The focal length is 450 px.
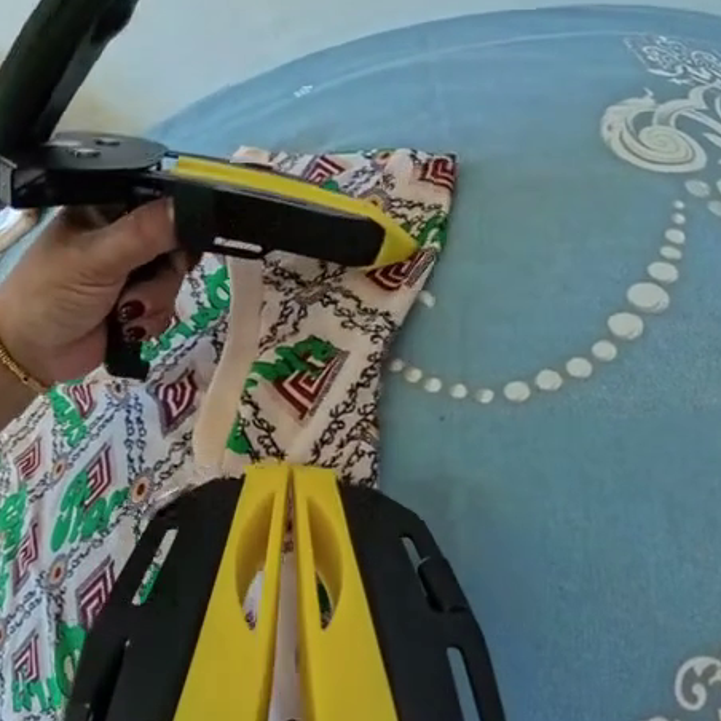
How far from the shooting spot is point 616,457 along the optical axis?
18.2cm

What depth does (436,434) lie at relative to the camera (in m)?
0.22

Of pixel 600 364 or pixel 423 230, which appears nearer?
pixel 600 364

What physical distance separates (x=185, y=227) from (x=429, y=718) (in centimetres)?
19.2

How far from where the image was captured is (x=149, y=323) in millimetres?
214

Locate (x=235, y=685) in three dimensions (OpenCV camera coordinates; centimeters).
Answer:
(-1.8, 4.9, 5.4)

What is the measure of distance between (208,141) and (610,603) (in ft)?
2.16

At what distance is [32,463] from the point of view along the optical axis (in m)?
0.34

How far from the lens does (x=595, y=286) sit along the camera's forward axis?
0.783 ft

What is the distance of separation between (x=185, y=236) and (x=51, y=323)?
0.253ft

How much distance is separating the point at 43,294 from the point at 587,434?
257mm

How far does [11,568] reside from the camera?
0.27 meters

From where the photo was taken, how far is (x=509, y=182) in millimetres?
312

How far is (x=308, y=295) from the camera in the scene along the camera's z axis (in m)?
0.28

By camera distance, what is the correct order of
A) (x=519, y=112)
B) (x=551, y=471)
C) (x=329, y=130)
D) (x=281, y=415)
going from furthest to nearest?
(x=329, y=130), (x=519, y=112), (x=281, y=415), (x=551, y=471)

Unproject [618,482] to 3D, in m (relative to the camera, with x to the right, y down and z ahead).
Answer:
(0.113, 0.045, 0.175)

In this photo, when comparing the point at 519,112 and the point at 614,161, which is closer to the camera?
the point at 614,161

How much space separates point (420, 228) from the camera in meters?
0.30

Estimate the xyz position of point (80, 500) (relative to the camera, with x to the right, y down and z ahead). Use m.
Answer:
(-0.212, 0.097, 0.283)

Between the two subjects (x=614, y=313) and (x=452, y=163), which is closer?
(x=614, y=313)

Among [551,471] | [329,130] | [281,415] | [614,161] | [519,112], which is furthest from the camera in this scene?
[329,130]

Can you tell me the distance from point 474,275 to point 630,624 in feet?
0.66

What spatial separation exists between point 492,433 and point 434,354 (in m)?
0.06
